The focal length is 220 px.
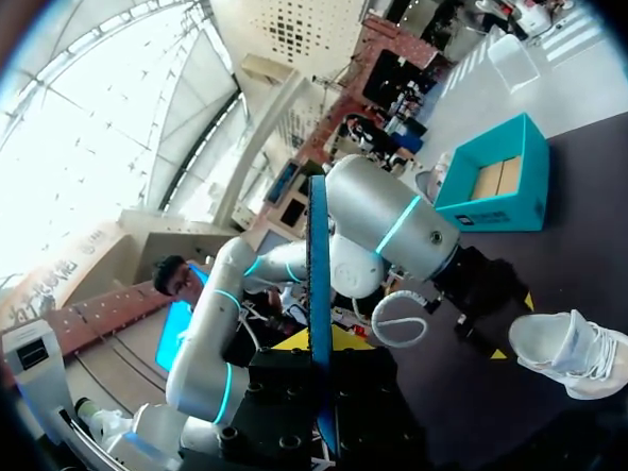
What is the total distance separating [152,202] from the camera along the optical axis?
19.365 feet

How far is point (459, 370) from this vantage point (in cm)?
37.0

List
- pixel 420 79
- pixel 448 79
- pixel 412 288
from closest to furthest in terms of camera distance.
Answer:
1. pixel 412 288
2. pixel 448 79
3. pixel 420 79

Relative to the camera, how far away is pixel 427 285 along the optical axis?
70.6cm

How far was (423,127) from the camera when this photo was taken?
4033 mm

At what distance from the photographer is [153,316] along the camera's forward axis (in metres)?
2.687

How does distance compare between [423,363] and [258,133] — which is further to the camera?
[258,133]

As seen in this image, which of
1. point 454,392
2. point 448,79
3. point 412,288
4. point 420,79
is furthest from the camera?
point 420,79

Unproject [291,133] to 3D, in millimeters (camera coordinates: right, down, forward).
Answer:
(-791, -3514, 7128)

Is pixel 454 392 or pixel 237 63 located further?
pixel 237 63

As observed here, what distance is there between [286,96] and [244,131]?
188.2 centimetres

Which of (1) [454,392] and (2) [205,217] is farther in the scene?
(2) [205,217]

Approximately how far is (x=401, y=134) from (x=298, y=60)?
423.1cm

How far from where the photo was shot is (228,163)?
23.550 feet

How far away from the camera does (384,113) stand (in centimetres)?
553.4

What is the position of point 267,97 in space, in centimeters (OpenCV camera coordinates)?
(-165.0, -476.2, 654.2)

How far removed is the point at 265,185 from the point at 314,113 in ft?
9.891

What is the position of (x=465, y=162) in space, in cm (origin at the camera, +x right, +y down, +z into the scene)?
(56.9, -28.6, 67.2)

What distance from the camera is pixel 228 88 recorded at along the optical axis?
20.376 ft

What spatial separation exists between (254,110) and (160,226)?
16.595 feet

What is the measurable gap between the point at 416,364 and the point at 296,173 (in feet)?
22.266

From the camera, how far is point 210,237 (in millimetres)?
6920

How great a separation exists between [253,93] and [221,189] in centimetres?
365.6
